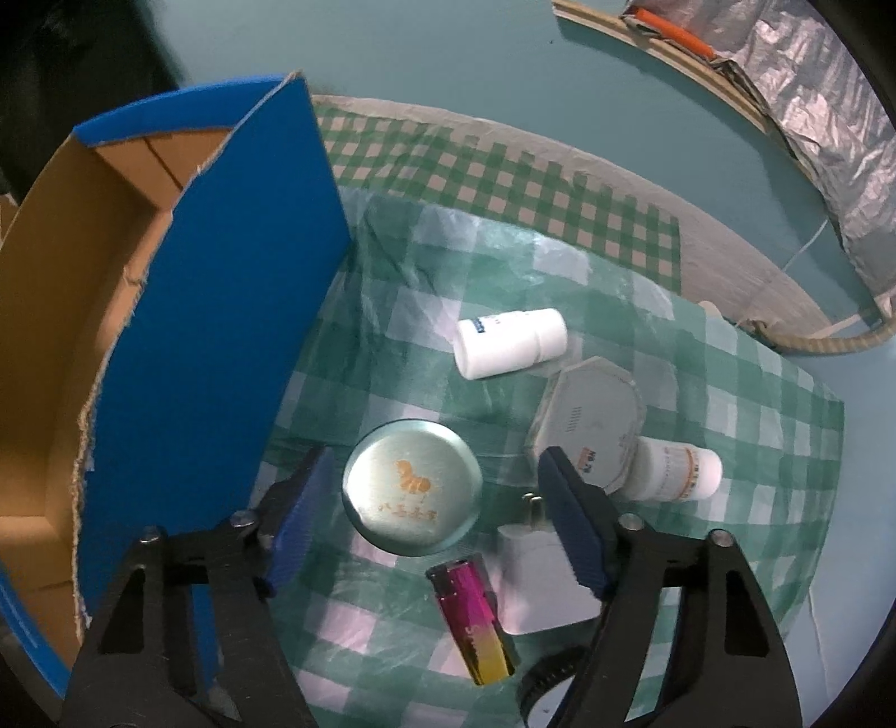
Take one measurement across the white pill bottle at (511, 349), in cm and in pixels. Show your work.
Physical size ≈ 2.6 cm
Edges: (505, 313), (515, 370)
Apparent size = √((515 − 505)² + (370 − 313)²) = 58 px
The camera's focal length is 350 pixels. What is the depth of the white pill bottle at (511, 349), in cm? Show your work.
Depth = focal length × physical size / apparent size = 350 × 2.6 / 58 = 15.7 cm
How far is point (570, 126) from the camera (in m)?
0.519
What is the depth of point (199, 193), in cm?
6.3
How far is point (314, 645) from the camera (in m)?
0.130
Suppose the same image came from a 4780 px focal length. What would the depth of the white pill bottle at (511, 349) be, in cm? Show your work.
Depth = focal length × physical size / apparent size = 4780 × 2.6 / 58 = 214.3 cm
